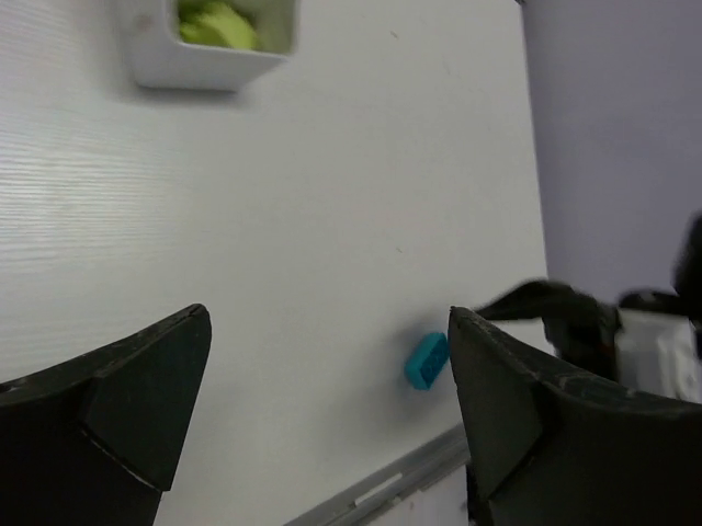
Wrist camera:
[request] So which is further, the surface at <206, 30> or the surface at <319, 373>? Answer in a sentence.
[reply] It's the surface at <319, 373>.
[request] From the camera, how far is the surface at <183, 103>? Roughly is fine. Tell me briefly.
[reply] Estimated at 32 centimetres.
[request] ok so the surface at <248, 486> and the surface at <169, 63>, which one is further away from the camera in this shot
Answer in a sentence.
[reply] The surface at <248, 486> is deeper.
